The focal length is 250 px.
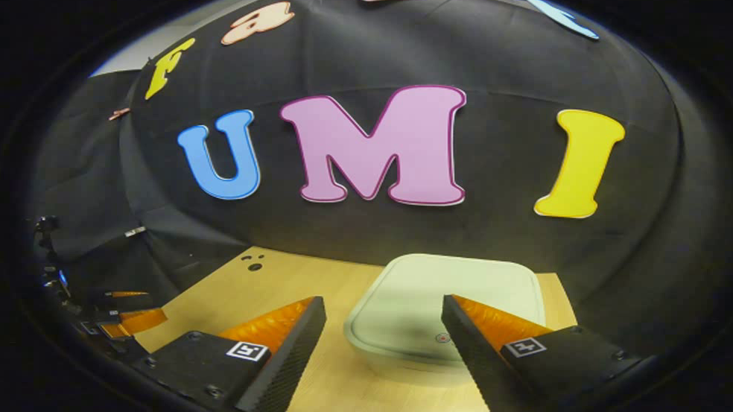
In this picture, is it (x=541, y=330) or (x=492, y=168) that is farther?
(x=492, y=168)

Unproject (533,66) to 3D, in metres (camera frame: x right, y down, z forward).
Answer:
(0.284, -0.283, 0.259)

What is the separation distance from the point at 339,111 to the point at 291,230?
445 mm

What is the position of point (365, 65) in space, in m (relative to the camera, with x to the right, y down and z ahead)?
(-0.006, -0.286, 0.352)

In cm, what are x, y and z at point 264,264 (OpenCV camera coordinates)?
(-41.0, 26.0, 84.2)

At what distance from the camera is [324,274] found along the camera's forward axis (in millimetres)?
751

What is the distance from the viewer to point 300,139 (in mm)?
467

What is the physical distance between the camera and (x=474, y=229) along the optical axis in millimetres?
485

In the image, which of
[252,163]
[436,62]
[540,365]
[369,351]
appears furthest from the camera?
[252,163]

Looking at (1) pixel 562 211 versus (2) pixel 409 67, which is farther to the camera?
(1) pixel 562 211

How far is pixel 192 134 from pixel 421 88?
613 mm

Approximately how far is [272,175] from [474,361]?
1.895ft

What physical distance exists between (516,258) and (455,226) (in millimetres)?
209

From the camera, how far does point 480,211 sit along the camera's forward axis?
0.45 meters

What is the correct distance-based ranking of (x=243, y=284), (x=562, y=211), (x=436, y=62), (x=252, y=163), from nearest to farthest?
(x=436, y=62)
(x=562, y=211)
(x=252, y=163)
(x=243, y=284)

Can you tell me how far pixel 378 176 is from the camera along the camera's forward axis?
18.54 inches

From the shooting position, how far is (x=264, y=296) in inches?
24.92

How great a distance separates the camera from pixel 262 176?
1.837ft

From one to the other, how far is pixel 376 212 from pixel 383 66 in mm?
353

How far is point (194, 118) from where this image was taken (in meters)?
0.49

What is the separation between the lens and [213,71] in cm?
41.8

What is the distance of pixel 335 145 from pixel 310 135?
6.1 centimetres

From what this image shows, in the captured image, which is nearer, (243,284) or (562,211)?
(562,211)
